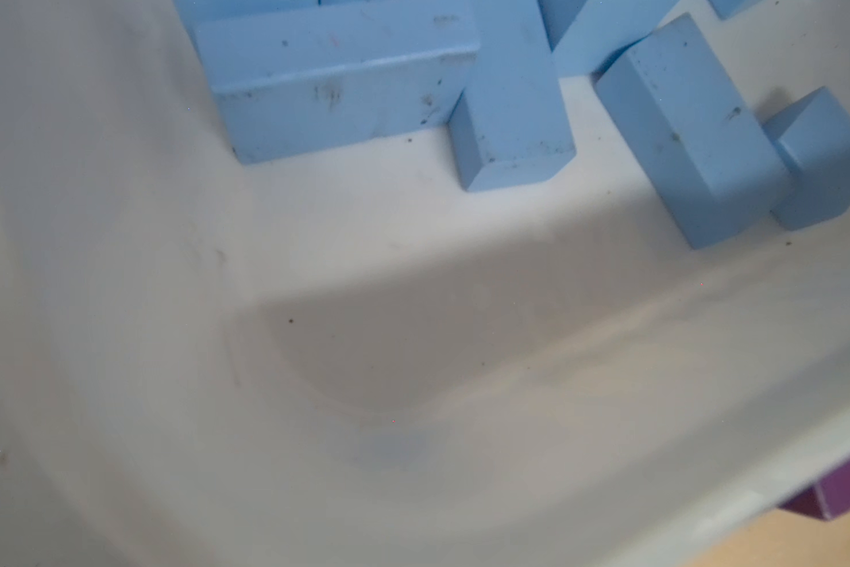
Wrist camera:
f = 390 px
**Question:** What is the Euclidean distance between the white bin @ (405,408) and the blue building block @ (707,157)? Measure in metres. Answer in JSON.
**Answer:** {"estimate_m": 0.112}

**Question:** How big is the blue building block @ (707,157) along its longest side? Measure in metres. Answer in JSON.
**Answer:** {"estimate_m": 0.061}

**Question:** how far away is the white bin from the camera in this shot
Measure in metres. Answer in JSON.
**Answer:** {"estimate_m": 0.104}

